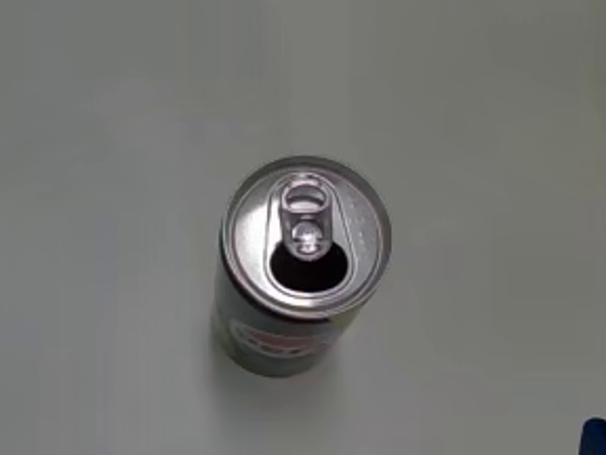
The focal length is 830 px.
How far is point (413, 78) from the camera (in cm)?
38.3
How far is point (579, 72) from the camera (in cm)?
39.4
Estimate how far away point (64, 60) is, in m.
0.36
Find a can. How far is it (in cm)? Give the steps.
Position in the image: (295, 258)
Edge pixels: (223, 218), (358, 308)
Span in the image = √((358 - 223)² + (308 - 218)²) = 162 px
Real span ≈ 4.7 cm
Distance = focal length × real span / span in the image = 830 × 4.7 / 162 = 24.1 cm
